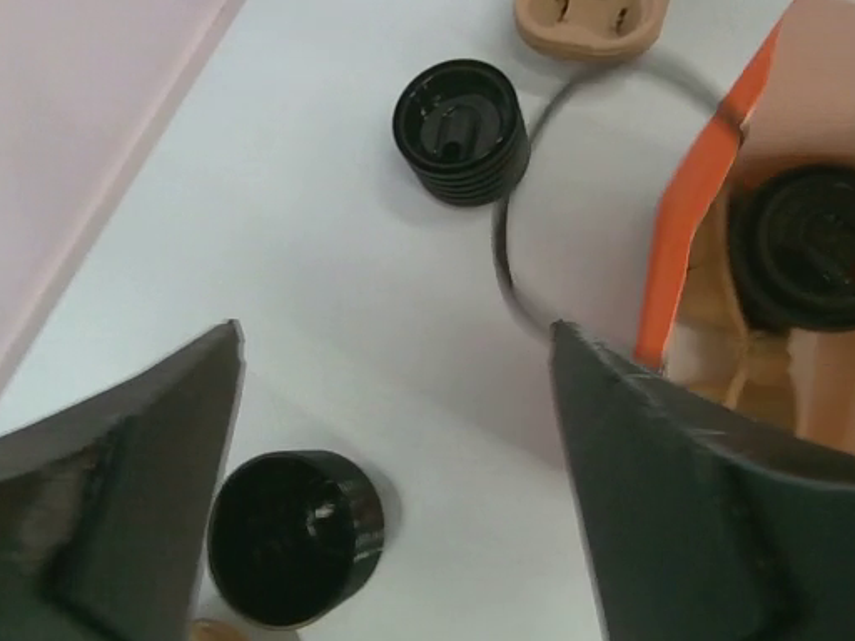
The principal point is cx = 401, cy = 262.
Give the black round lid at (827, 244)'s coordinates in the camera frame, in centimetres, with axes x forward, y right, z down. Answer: (33.6, 22.2, -0.9)
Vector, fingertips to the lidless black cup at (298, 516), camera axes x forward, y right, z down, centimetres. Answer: (27.1, -6.5, 14.7)
